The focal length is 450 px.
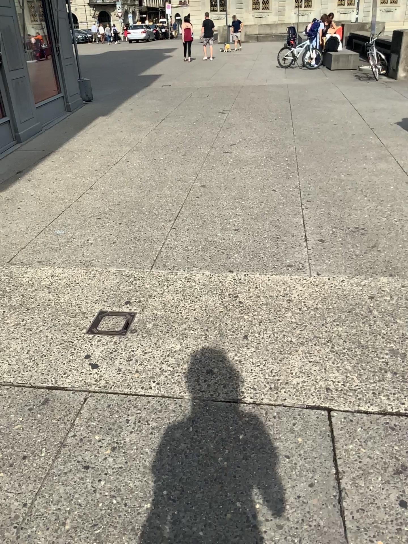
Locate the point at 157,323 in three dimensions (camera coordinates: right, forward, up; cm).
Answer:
(-28, 272, -34)

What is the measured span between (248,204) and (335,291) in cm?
159

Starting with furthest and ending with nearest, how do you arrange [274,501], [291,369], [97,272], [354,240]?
[354,240], [97,272], [291,369], [274,501]

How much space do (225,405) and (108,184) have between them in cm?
348

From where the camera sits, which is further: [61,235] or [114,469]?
[61,235]

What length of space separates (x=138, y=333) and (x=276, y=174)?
9.52 ft

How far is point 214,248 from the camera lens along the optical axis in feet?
11.6

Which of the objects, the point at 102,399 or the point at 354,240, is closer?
the point at 102,399

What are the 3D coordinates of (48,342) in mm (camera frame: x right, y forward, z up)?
(-881, 2580, -434)

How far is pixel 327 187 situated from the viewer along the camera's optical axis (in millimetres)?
4535

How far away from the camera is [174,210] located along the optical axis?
4.23 metres

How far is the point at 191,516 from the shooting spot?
1.60m

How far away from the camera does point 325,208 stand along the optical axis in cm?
410

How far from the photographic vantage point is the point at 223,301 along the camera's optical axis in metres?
2.89

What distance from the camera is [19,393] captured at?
2191 mm

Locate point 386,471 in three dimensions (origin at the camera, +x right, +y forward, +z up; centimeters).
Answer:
(70, 172, -78)

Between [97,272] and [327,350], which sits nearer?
[327,350]

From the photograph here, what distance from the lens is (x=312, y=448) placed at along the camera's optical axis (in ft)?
6.00

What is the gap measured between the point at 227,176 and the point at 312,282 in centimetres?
223

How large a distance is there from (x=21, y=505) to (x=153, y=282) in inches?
66.9

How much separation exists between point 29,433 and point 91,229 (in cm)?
227

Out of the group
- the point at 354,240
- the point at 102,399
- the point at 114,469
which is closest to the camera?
the point at 114,469

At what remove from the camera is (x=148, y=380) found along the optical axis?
225cm
